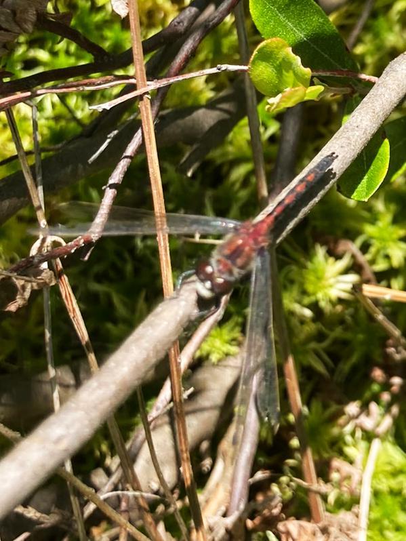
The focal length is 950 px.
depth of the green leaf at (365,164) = 14 centimeters
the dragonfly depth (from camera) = 14 centimeters
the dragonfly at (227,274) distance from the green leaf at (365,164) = 3 centimeters
